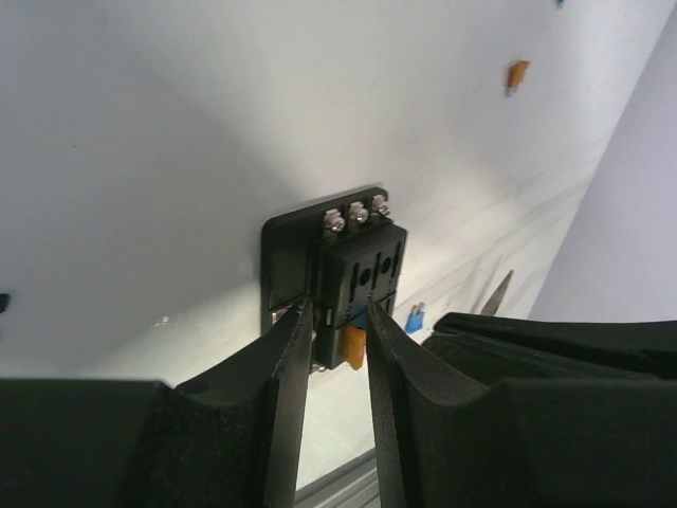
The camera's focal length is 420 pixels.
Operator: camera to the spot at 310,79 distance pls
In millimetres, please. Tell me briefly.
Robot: Roughly 134 mm from the viewpoint.
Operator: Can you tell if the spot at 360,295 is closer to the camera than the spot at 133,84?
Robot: nope
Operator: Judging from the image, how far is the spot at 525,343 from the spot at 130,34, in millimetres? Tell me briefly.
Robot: I get 155 mm.
